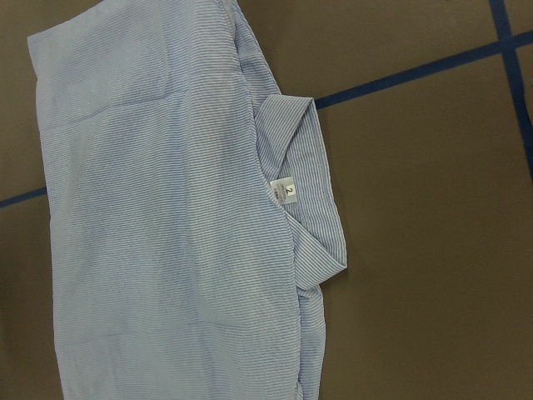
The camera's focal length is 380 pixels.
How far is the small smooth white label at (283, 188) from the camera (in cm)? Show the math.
Actual size ≈ 2.5 cm
Edge pixels: (281, 179), (287, 203)
Size in the image = √((287 - 281)² + (203 - 179)²) = 25 px
Depth = focal length × actual size / size in the image = 380 × 2.5 / 25 = 38.0 cm
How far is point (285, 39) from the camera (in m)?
0.38
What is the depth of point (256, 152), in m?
0.39
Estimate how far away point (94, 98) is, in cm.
47.8
